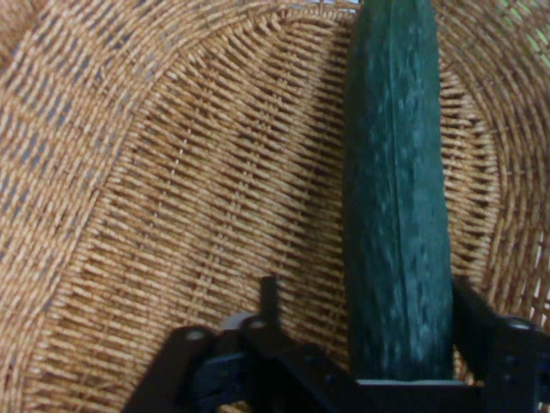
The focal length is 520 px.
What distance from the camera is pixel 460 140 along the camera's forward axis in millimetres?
232

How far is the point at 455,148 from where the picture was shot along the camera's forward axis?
231 millimetres

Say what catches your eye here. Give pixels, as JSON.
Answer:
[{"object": "cucumber", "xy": [395, 172]}]

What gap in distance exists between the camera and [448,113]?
235 mm

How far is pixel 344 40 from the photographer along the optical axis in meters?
0.233

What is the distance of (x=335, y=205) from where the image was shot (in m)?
0.224

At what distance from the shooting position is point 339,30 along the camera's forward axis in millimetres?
235

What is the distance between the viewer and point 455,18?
0.226 meters
